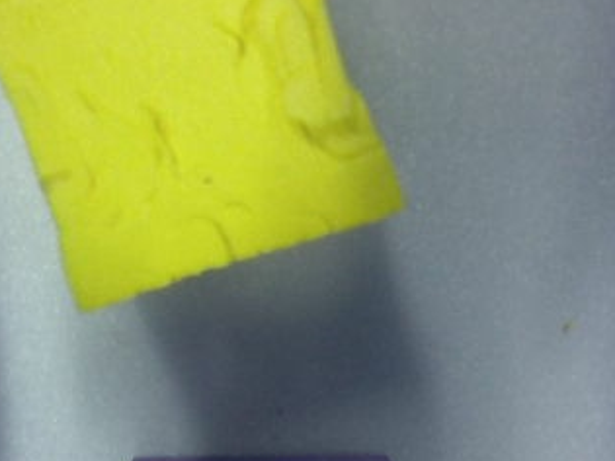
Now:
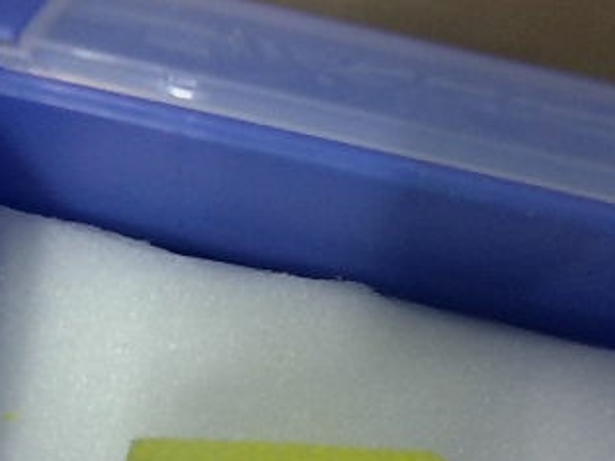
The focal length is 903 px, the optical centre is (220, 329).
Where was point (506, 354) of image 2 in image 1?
out of view
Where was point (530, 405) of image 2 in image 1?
out of view
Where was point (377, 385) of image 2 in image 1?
out of view
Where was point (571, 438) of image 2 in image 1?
out of view
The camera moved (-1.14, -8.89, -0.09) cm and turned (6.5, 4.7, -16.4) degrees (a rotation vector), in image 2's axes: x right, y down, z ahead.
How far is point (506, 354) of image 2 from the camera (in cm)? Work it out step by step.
In image 1: out of view, so can't triangulate
Estimated depth ≈ 20.0 cm
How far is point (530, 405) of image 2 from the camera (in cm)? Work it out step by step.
In image 1: out of view, so can't triangulate
Estimated depth ≈ 20.1 cm
